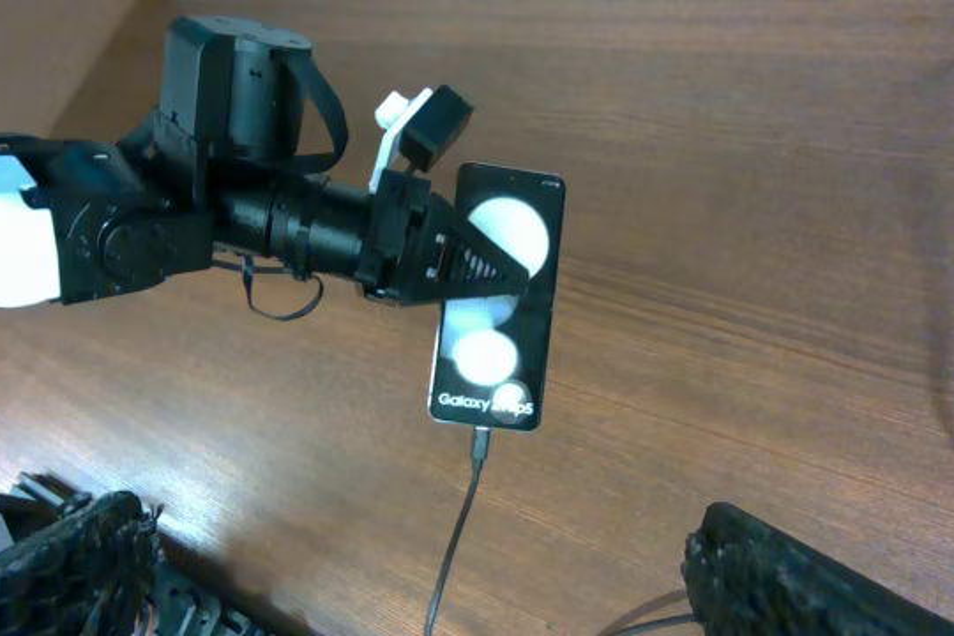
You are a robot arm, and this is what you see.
Measured against the claw, the phone near (492, 343) lies right.
From the look of it, the phone near (492, 343) is 356 millimeters from the camera.
